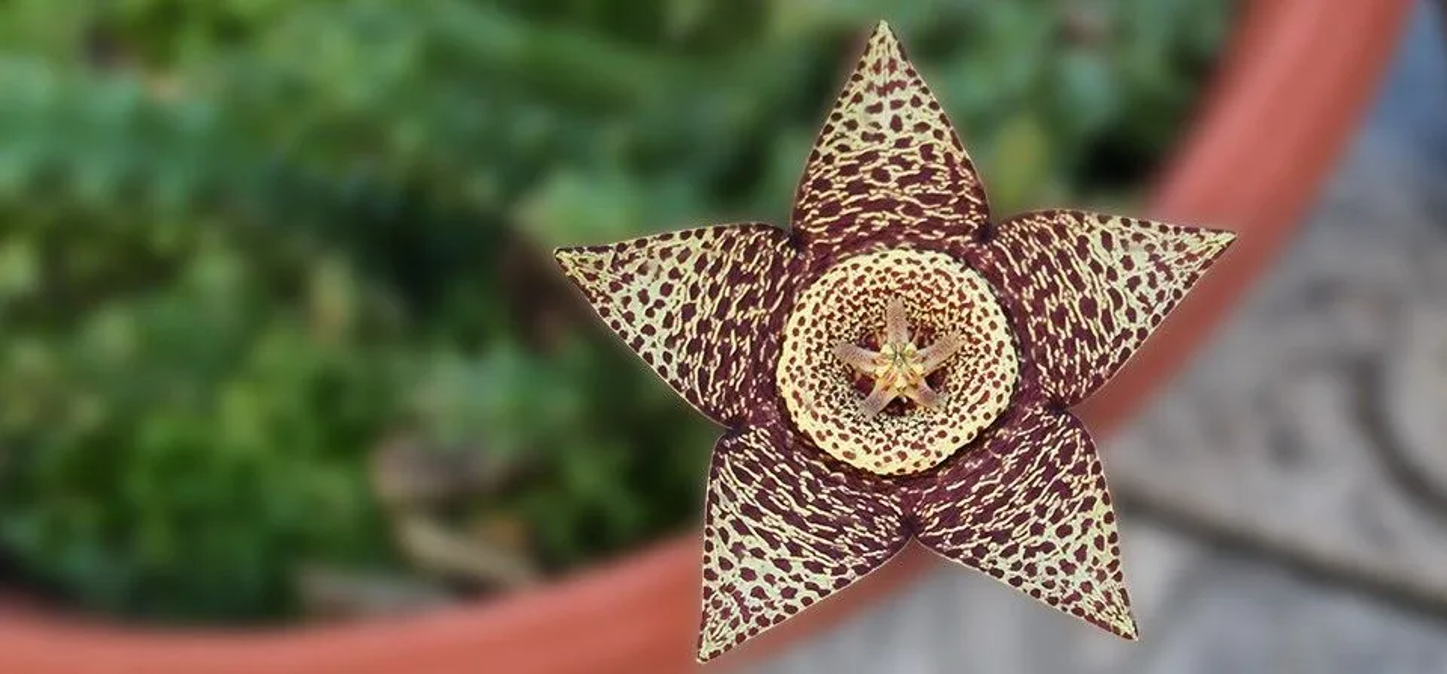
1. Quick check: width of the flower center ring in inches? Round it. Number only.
1
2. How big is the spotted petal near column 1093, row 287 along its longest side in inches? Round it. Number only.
1
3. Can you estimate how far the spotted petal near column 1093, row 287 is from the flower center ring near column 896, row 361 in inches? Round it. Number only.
1
